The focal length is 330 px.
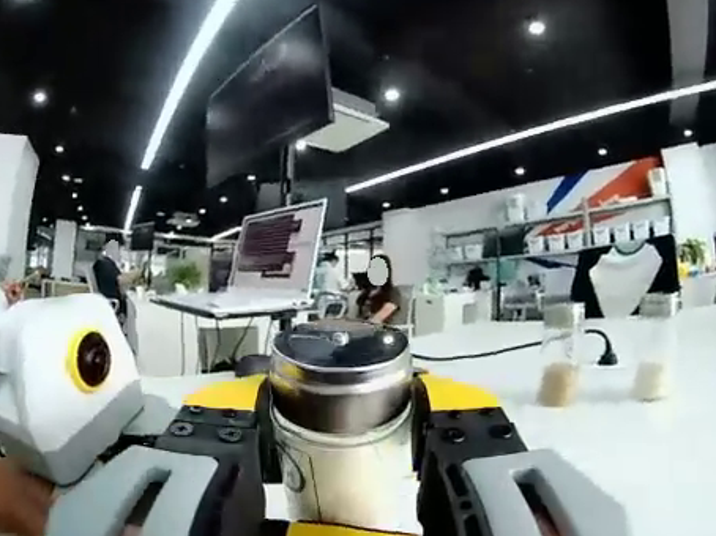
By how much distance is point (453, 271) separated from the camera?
548.6cm

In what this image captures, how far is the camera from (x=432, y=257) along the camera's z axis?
5.626m

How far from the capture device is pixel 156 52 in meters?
2.186

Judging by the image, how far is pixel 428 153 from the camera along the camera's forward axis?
4608 millimetres

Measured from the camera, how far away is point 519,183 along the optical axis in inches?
206.93

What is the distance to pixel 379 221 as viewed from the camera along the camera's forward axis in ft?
20.050

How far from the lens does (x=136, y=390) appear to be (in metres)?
0.122

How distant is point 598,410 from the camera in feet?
0.896

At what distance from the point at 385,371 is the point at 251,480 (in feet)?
0.151

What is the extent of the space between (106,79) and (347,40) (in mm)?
2612

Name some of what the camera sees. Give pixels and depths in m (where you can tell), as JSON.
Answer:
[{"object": "laptop", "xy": [268, 254], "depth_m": 0.848}, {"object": "table", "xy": [693, 435]}]

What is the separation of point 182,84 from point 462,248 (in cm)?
475.7

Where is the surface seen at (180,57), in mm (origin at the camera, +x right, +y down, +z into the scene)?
(-1662, -1930, 2324)

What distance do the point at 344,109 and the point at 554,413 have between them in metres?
3.044

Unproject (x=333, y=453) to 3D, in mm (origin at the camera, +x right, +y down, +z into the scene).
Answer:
(-7, 56, 88)

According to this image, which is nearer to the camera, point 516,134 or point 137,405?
point 137,405

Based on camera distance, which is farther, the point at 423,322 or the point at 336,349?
the point at 423,322

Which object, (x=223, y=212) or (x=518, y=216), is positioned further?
(x=223, y=212)
